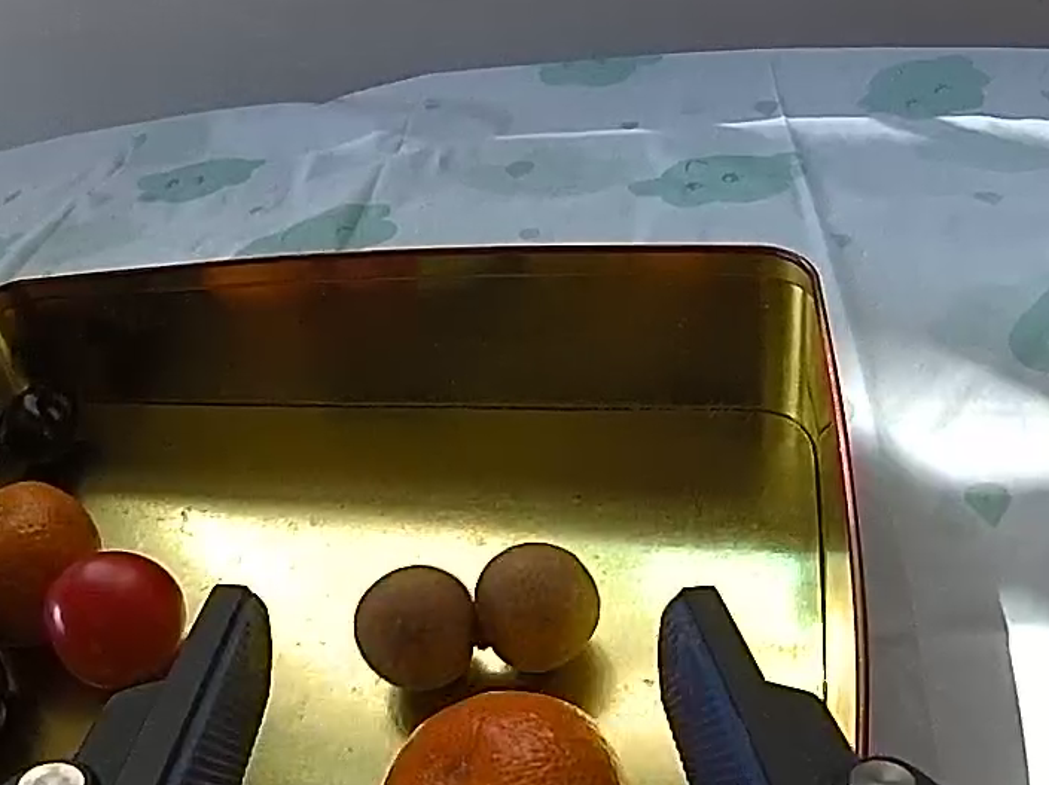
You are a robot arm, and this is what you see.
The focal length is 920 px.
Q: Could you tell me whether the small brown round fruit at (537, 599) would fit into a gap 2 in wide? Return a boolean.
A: True
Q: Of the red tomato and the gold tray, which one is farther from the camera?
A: My answer is the gold tray.
